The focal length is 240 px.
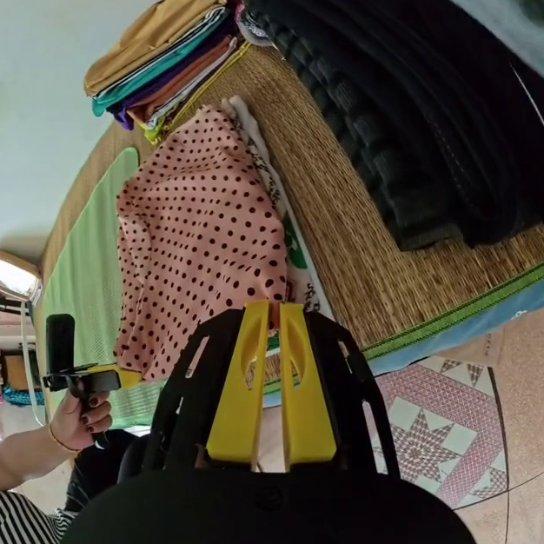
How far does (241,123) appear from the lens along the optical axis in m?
0.370

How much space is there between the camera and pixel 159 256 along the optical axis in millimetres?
382

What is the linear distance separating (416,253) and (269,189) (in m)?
0.197

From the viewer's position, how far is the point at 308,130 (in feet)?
1.098

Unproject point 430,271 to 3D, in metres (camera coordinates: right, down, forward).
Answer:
(0.170, -0.006, 0.231)

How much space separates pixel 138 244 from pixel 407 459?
49.07 inches

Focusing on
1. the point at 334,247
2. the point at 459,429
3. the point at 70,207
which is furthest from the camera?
the point at 70,207

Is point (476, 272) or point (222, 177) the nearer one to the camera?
point (476, 272)

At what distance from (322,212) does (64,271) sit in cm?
132.7

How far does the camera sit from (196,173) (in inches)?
13.76

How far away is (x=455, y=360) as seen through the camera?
73.6 cm

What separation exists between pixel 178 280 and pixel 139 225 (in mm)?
151

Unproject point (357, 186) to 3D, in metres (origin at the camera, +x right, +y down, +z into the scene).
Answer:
(0.105, -0.108, 0.285)

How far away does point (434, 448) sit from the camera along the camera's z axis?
711 mm

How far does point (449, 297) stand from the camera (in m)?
0.216

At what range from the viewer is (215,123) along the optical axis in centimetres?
35.4

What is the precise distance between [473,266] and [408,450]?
1018mm

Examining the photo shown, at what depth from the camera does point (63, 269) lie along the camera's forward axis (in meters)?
1.017

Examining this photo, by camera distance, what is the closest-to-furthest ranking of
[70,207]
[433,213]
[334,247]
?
1. [433,213]
2. [334,247]
3. [70,207]

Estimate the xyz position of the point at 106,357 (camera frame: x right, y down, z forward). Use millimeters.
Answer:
(-558, 266, 668)

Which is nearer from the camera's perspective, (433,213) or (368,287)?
(433,213)

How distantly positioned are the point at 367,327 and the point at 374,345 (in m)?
0.022
